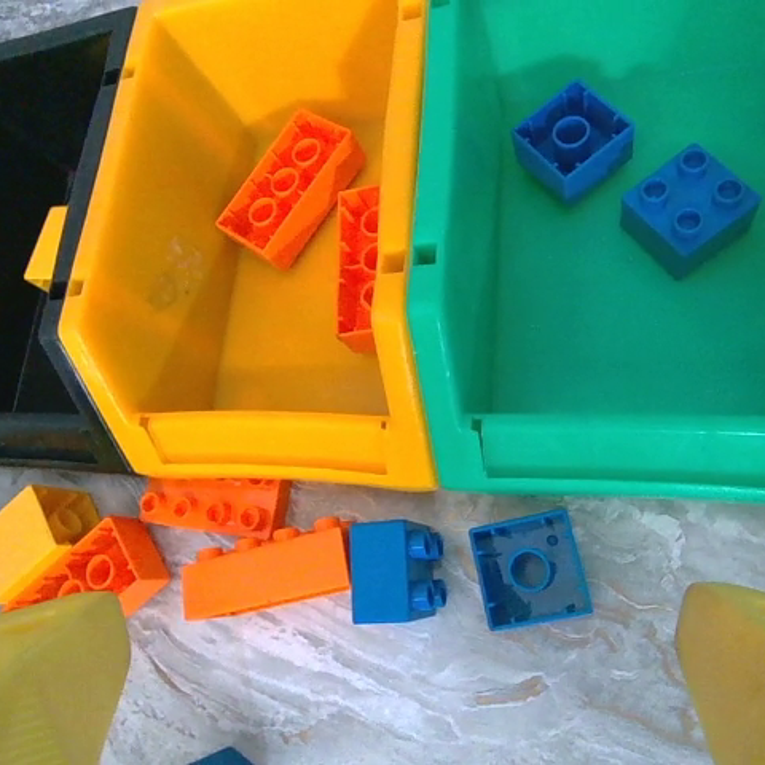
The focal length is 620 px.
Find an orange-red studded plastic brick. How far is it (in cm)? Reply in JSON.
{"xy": [278, 207], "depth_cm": 26.2}
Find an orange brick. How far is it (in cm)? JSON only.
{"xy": [295, 566], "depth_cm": 20.8}
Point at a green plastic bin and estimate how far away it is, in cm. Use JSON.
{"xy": [582, 373], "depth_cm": 22.2}
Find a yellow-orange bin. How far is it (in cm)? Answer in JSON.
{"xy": [211, 359], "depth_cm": 26.7}
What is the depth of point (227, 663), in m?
0.239
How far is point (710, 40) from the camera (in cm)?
22.4
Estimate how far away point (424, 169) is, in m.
0.176
